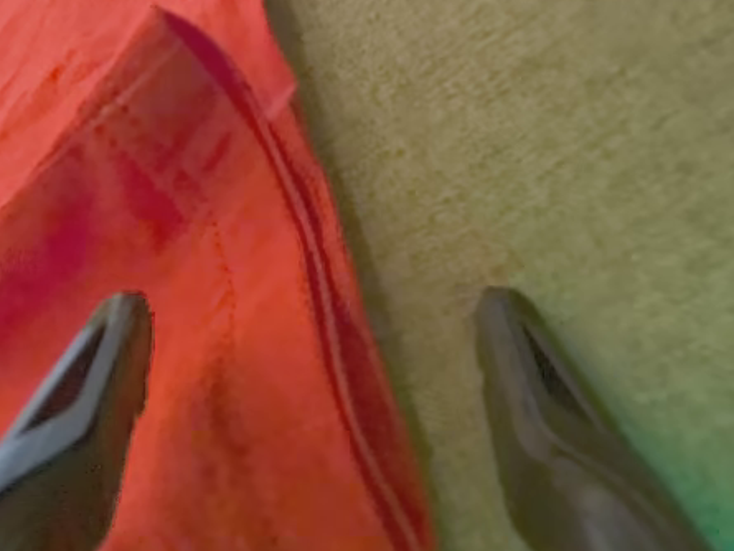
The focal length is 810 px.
pixel (x=428, y=71) z-depth = 11.9 centimetres
pixel (x=305, y=269) depth from viewpoint = 10.9 centimetres
farther from viewpoint pixel (x=147, y=536) vs pixel (x=27, y=109) = pixel (x=27, y=109)
pixel (x=132, y=109) depth = 12.3 centimetres
dist pixel (x=27, y=109) to pixel (x=305, y=269) = 9.5 centimetres
pixel (x=388, y=515) depth from viewpoint = 9.5 centimetres
depth to pixel (x=53, y=63) = 16.8 centimetres
direct distance pixel (x=388, y=515)–pixel (x=147, y=536) = 3.5 centimetres
